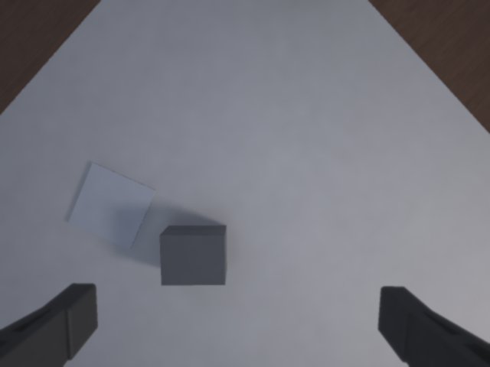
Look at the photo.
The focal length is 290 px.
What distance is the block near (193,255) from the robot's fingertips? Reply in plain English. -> Distance is 7.1 inches.
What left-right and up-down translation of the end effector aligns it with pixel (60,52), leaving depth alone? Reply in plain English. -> 6.8 inches to the left and 5.7 inches up, roughly.
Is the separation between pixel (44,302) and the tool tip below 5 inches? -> nope
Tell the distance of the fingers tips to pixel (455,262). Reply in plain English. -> 12.4 inches away.
